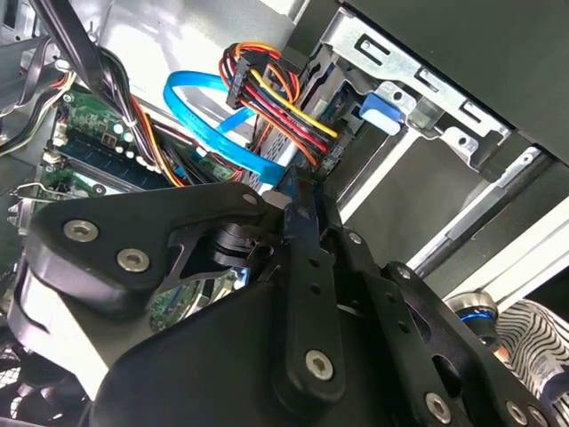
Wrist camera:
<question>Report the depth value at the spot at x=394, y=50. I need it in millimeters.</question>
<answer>Its depth is about 116 mm.</answer>
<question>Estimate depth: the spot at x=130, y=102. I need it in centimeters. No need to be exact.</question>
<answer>It's 22 cm away.</answer>
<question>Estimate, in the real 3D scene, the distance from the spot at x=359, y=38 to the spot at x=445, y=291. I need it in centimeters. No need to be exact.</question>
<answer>Roughly 13 cm.</answer>
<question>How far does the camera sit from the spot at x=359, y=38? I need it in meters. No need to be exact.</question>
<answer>0.12 m from the camera.</answer>
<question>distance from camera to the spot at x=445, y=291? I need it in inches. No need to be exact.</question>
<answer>About 7 in.</answer>
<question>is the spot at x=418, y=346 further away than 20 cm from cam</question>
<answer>No</answer>
